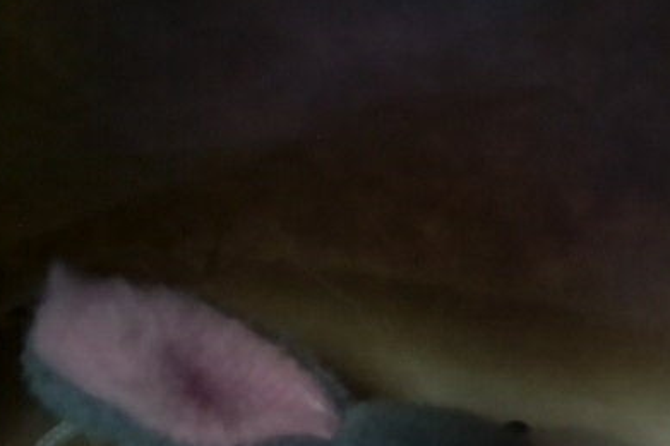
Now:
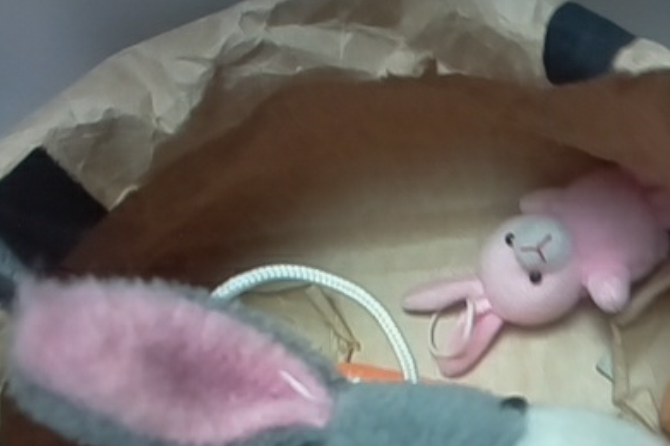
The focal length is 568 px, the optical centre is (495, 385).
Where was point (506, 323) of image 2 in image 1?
out of view
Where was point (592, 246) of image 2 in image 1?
out of view
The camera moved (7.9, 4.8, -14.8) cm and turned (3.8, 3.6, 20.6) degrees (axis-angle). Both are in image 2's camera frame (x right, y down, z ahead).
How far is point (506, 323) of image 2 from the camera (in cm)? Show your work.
Same point in image 1: out of view, so can't triangulate
Estimated depth ≈ 20.9 cm
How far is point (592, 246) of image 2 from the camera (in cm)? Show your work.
Same point in image 1: out of view, so can't triangulate
Estimated depth ≈ 18.2 cm
